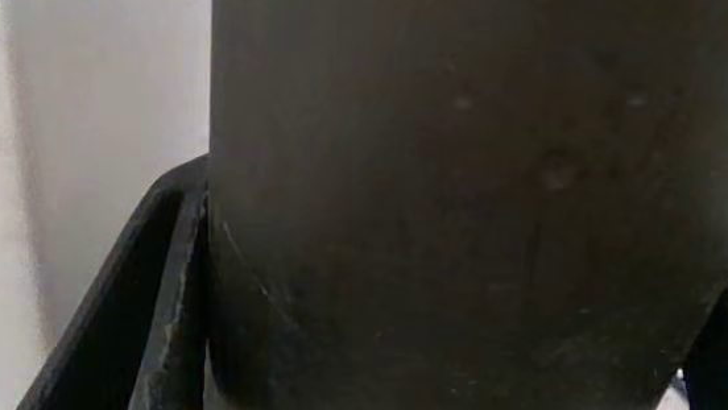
> I want to know how far the spot at x=707, y=280 is from the camera.
Options: 0.11 metres | 0.06 metres
0.11 metres
> Say the depth of the spot at x=534, y=346.
Options: 0.10 metres | 0.20 metres | 0.85 metres | 0.42 metres
0.10 metres
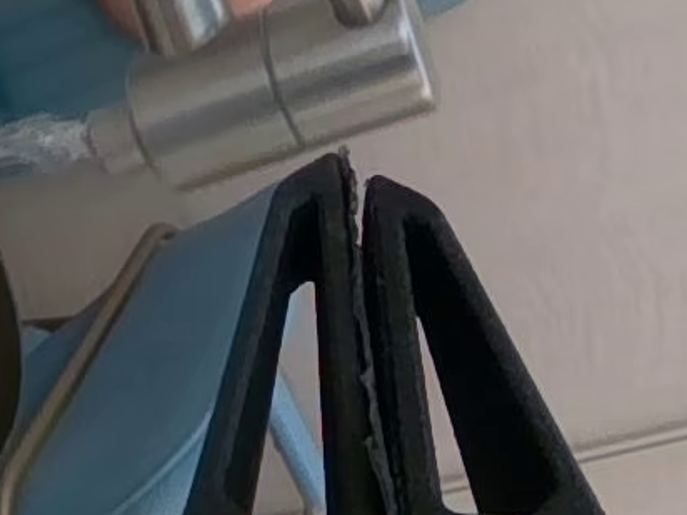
> I want to know how far the spot at x=644, y=247 is from the camera.
Options: 0.58 metres | 1.13 metres | 0.30 metres | 2.20 metres
1.13 metres
> Say the depth of the spot at x=617, y=237.
Options: 2.13 metres | 1.14 metres
1.14 metres
